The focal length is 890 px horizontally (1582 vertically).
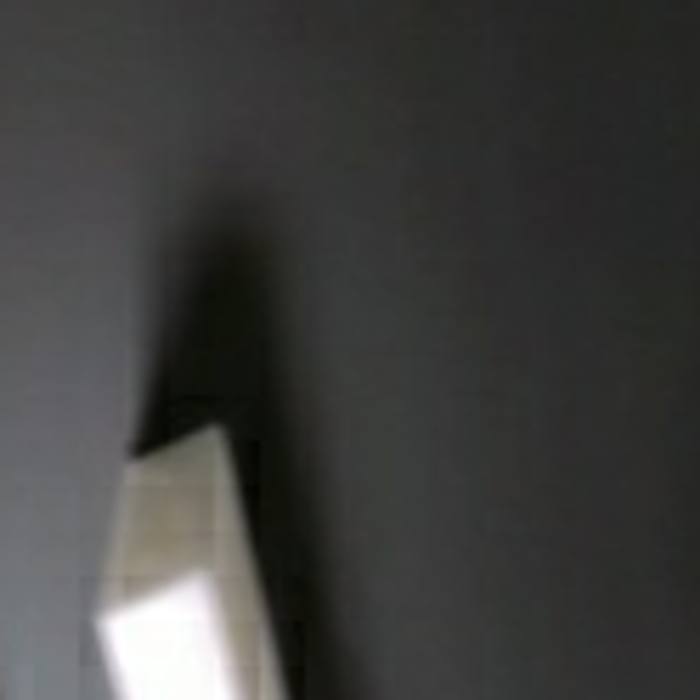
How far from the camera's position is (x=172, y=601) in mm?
158

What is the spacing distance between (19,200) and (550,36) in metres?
0.10

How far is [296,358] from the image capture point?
182 mm

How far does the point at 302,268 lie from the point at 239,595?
38 mm

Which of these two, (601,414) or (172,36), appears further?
(601,414)

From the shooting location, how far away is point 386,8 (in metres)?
0.16

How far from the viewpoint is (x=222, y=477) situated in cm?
17.7

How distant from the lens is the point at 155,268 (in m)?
0.18

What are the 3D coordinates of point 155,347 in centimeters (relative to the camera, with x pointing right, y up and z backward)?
(-4.0, 0.0, -18.0)

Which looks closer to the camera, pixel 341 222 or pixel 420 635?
pixel 341 222

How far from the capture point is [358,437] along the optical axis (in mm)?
187

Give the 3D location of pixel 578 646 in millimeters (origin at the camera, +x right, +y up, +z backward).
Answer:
(50, -36, -201)

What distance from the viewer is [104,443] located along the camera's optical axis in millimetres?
185

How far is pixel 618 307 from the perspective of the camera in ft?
0.59

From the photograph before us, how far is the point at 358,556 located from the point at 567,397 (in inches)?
1.88

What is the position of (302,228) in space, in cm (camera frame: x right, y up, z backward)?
(-0.9, 1.3, -17.5)

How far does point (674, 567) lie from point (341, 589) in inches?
2.81

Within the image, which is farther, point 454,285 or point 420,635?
point 420,635

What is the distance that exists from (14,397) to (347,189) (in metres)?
0.07

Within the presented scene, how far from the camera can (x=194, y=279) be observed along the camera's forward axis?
0.18 meters
